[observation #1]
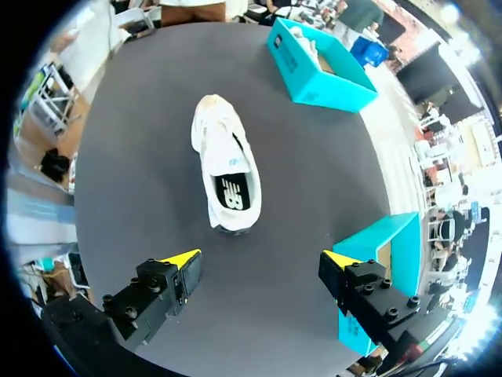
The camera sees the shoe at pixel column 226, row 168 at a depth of 24.0 centimetres.
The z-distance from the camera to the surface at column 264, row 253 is 33.0 centimetres.
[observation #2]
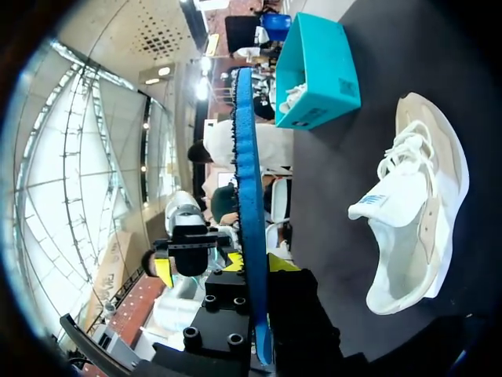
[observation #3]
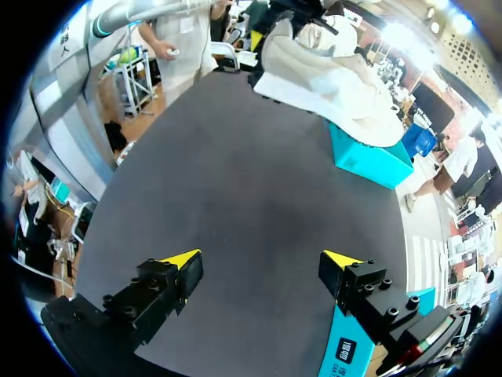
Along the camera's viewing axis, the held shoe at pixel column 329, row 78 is 15.9 centimetres out.
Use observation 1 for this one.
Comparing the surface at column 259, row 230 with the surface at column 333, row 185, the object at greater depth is the surface at column 333, row 185.
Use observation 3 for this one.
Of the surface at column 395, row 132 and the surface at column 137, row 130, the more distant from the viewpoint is the surface at column 137, row 130.
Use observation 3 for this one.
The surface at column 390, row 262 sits 36.8 centimetres from the camera.
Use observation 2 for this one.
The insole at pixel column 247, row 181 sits 6.5 centimetres from the camera.
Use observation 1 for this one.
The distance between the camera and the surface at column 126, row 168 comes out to 27.1 centimetres.
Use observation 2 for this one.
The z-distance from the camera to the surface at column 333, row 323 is 36.0 centimetres.
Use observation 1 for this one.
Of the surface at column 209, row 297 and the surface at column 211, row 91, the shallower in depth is the surface at column 209, row 297.
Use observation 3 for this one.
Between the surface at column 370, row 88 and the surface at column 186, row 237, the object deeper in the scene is the surface at column 186, row 237.
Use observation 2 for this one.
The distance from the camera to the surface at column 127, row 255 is 363.8 centimetres.
